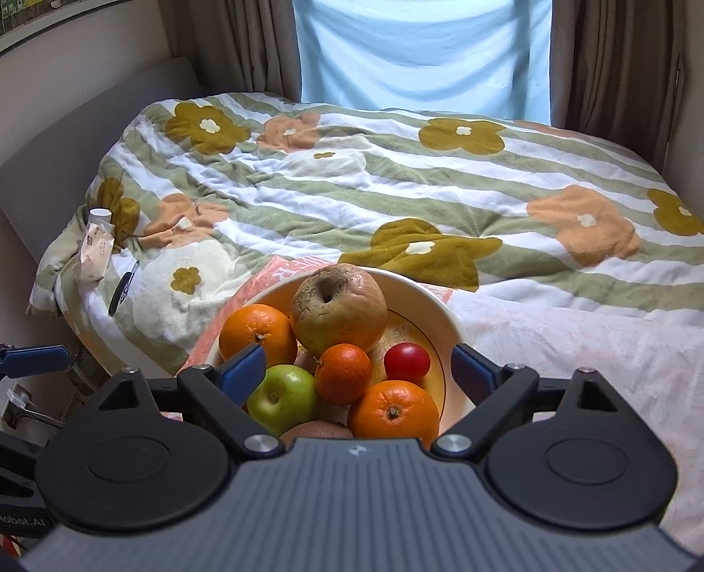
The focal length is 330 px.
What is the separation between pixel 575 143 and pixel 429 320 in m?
0.949

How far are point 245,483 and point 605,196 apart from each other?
917mm

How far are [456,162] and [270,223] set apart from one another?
0.504 meters

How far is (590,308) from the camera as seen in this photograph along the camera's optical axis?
0.473 meters

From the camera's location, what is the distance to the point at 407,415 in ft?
0.577

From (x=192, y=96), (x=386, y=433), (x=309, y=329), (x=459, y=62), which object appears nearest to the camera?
(x=386, y=433)

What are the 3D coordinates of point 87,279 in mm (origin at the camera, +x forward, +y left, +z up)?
(635, 692, -19)

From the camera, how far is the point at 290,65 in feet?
4.139

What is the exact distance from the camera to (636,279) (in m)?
0.485

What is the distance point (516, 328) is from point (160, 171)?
1.031m

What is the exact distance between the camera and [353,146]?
0.911 metres

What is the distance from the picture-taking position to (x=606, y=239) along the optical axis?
55.6 centimetres

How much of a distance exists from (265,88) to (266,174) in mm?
726

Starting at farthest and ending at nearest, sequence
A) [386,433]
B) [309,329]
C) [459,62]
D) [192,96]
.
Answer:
[192,96], [459,62], [309,329], [386,433]

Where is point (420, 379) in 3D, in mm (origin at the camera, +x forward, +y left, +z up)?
(226, -47, -77)

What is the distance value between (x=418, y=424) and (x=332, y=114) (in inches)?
43.12

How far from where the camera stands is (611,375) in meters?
0.206

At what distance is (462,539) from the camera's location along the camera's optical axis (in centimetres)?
3.3

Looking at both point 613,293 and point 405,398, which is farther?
point 613,293

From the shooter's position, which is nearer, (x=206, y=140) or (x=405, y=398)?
(x=405, y=398)

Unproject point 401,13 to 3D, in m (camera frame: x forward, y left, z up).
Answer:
(1.034, -0.190, 1.073)

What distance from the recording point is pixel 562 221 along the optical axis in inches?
24.01

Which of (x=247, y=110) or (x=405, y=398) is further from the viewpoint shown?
(x=247, y=110)
